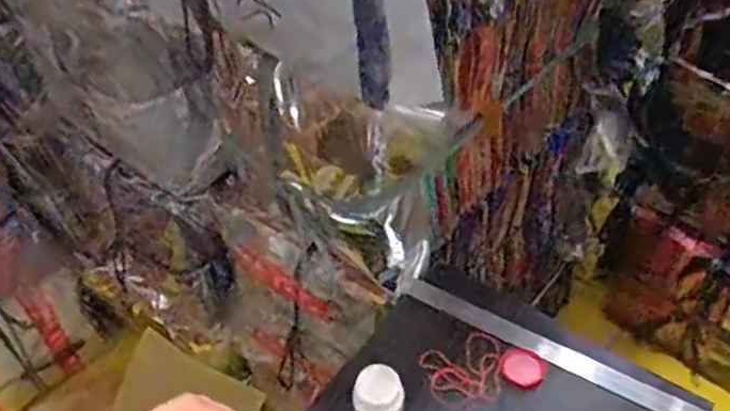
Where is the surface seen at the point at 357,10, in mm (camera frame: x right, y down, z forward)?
(-7, -192, 719)

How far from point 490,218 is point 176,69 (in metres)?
0.564

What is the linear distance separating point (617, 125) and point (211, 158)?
29.15 inches

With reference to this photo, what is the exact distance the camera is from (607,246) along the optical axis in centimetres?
170.7

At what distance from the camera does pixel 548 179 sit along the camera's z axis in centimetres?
139.0

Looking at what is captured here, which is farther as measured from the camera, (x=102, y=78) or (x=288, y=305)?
(x=288, y=305)

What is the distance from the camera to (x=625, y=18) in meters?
1.375

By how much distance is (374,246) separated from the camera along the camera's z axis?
1004 millimetres

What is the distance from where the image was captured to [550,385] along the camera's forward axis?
897 millimetres

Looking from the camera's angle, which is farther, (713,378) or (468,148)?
(713,378)

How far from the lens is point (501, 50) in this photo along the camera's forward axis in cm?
102.7

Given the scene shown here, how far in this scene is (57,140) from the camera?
4.880 feet

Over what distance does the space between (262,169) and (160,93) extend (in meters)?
0.190

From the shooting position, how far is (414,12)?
722 millimetres

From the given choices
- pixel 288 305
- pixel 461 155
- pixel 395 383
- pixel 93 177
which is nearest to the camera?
pixel 395 383

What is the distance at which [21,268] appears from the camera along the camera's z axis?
1.557 m

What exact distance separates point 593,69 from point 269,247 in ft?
2.244

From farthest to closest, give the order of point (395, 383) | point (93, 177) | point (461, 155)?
point (93, 177) → point (461, 155) → point (395, 383)

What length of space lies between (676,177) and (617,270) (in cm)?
31.9

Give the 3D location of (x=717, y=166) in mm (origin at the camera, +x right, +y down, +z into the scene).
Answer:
(699, -78, 1440)

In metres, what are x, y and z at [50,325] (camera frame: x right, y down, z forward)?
(-0.721, 0.275, 1.680)

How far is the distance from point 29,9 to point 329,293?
62.2cm
